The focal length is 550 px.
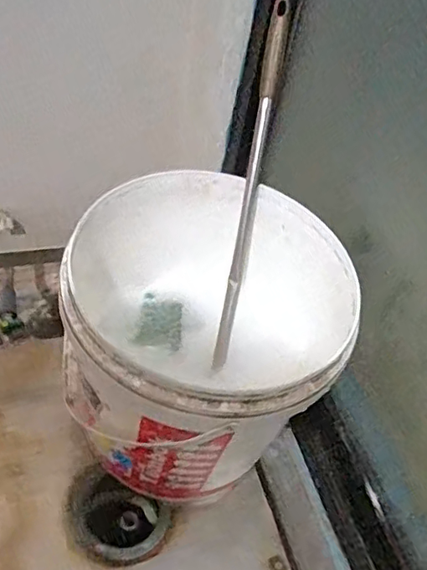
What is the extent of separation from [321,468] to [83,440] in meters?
0.32

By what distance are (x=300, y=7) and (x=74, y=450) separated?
2.099 feet

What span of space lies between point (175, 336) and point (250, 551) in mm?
284

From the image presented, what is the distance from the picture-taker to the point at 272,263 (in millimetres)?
723

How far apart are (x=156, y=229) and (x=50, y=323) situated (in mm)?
750

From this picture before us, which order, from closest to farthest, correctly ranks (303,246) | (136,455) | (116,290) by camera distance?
(136,455), (303,246), (116,290)

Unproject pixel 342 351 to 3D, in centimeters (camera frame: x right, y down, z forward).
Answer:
(12.2, 6.4, 53.6)

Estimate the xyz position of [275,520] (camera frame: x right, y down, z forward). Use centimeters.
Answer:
(7.8, 30.2, 71.4)

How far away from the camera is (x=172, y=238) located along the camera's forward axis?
72.7cm

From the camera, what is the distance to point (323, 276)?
0.67 meters

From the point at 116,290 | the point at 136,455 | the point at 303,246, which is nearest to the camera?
the point at 136,455

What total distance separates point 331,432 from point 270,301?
0.637ft

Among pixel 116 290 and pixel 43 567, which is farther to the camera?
pixel 116 290

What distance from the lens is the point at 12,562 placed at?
2.069 ft

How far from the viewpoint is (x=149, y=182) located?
2.100 feet

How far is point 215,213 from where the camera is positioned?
72.0 centimetres

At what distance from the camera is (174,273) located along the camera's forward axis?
77.1 cm

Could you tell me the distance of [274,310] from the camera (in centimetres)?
74.3

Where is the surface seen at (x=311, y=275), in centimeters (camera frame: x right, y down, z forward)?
(12.0, -1.1, 68.9)

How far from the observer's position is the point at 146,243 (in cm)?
72.1

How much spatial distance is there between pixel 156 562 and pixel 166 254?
38.5 centimetres

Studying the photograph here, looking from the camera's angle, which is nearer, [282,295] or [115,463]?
[115,463]

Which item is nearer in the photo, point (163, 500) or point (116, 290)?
point (163, 500)
